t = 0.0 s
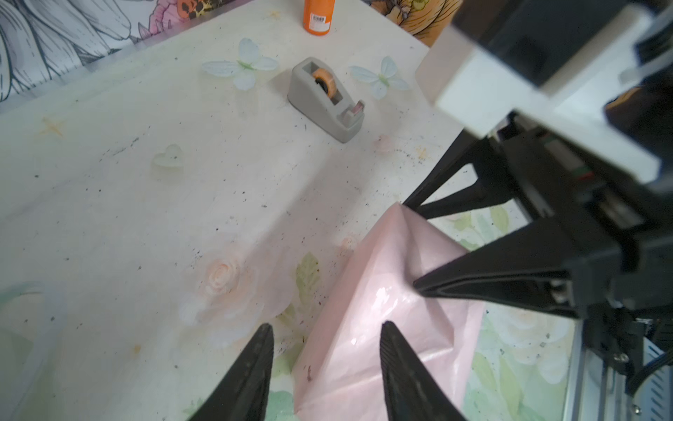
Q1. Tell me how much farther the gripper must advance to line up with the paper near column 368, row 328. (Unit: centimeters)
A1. 3.0 cm.

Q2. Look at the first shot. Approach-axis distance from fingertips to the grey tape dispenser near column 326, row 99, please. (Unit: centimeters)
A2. 29.8 cm.

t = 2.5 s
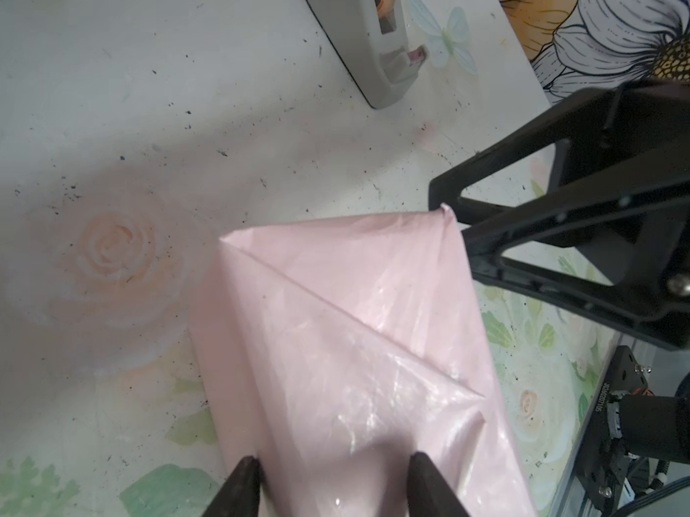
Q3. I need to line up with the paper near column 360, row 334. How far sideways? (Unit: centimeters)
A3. Right 0.8 cm.

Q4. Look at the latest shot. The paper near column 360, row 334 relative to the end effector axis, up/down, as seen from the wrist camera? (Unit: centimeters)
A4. Up 3.6 cm.

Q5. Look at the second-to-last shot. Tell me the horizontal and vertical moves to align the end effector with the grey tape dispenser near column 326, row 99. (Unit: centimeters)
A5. Right 0.2 cm, up 6.0 cm.

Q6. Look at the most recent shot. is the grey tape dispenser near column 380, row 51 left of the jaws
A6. Nope.

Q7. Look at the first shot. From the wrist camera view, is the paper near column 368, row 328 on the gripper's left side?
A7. Nope.

